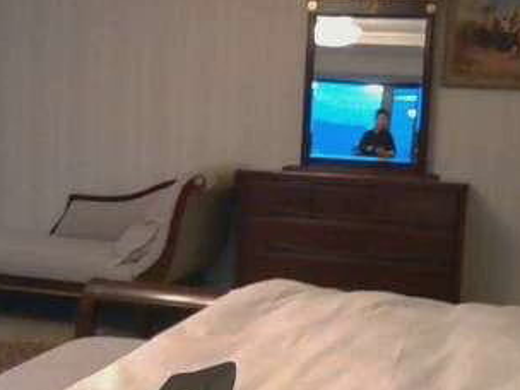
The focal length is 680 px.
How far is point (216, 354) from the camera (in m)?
1.23
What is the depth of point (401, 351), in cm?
127.7
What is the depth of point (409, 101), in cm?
361.6
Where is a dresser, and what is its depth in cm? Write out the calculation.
Location: (344, 230)
Edge pixels: (238, 222), (463, 241)
Size in the image = sqrt((463 - 238)^2 + (241 - 222)^2) = 226 px
Actual size ≈ 109.8 cm
Depth = focal length * actual size / size in the image = 680 * 109.8 / 226 = 330.4 cm
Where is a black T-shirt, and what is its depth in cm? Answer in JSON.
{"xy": [375, 139], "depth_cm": 366.0}
